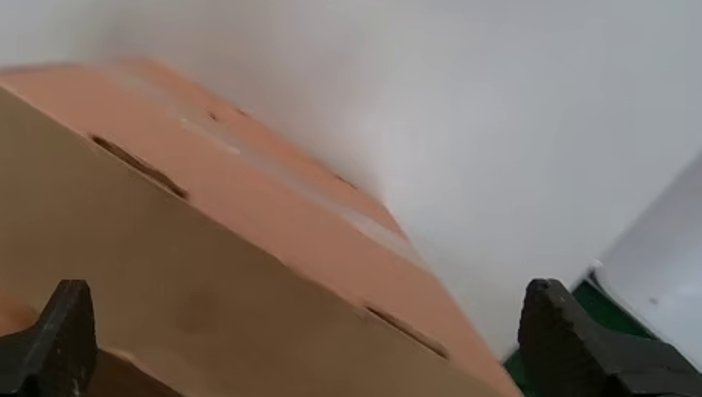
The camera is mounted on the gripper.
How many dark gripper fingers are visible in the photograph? Two gripper fingers.
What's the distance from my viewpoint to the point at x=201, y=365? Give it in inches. The distance between the lens and the point at x=201, y=365 is 7.0 inches.
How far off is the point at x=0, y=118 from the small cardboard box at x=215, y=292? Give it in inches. The point at x=0, y=118 lies at a distance from the small cardboard box at x=215, y=292 of about 2.7 inches.
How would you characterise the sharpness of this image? The image is rather soft and blurry, with little fine detail visible.
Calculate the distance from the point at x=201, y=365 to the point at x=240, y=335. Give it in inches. The vector from the point at x=201, y=365 to the point at x=240, y=335 has a length of 0.5 inches.
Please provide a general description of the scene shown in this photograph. A brown cardboard box, seen at a tilted angle, fills much of the left and lower part of the view against a plain, pale background. Two dark gripper fingers are visible at the lower left and lower right edges. Near the right-hand finger there is a dark green area beside a pale, whitish surface.
